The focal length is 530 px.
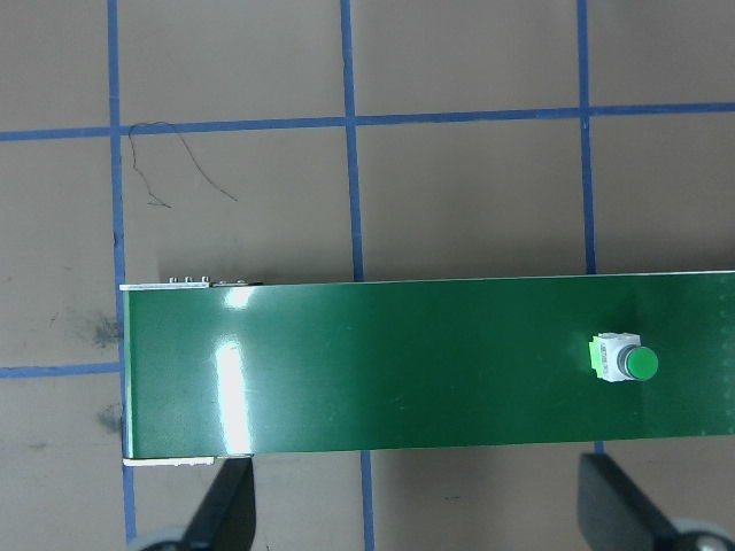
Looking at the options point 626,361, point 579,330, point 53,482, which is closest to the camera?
point 626,361

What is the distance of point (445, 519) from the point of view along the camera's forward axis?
1.778 ft

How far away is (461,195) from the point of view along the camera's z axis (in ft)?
1.80

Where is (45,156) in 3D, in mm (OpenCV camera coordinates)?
(-335, -118, 540)

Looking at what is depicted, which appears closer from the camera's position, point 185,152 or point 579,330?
point 579,330

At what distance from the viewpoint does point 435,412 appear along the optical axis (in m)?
0.47

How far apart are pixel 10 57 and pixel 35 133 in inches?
3.26

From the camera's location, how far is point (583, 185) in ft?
1.81

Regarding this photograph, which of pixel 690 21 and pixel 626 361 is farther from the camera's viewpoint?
pixel 690 21

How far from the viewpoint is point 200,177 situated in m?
0.54

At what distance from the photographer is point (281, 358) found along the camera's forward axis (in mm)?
473

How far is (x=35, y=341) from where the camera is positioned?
1.761 feet

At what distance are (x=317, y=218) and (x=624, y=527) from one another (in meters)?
0.46

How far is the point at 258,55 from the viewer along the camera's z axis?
1.790 ft

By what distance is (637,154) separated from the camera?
55.3 centimetres

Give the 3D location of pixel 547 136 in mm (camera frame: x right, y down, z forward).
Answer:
(180, -142, 551)

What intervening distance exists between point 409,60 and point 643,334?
0.35 metres

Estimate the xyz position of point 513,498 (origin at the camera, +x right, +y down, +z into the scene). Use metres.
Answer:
(0.143, 0.232, 0.544)

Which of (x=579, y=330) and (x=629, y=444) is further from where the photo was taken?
(x=629, y=444)

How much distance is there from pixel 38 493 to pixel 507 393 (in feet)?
1.57

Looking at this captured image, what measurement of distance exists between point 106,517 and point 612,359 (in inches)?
20.12

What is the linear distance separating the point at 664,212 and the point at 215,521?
0.56 meters

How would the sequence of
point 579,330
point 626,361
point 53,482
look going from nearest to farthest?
1. point 626,361
2. point 579,330
3. point 53,482
